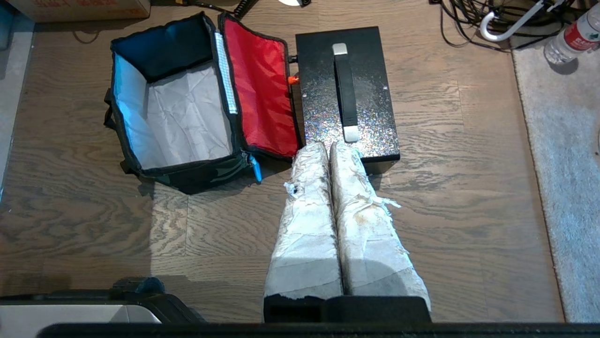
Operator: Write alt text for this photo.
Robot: A gripper with white-wrapped fingers reaches toward a speckled black case beside an open bag on a wood floor.
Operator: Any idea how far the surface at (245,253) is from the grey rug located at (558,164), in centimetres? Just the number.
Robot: 68.7
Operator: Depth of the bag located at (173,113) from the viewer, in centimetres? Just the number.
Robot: 68.4
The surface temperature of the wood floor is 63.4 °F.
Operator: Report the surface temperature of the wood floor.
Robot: 63.4 °F
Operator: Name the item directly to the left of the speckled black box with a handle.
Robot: An open bag with a red-lined lid
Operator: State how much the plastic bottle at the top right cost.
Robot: The photo doesn't show what the bottle cost, so I can't tell.
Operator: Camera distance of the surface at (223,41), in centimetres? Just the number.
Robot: 56.9
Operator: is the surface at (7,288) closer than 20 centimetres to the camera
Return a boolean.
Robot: false
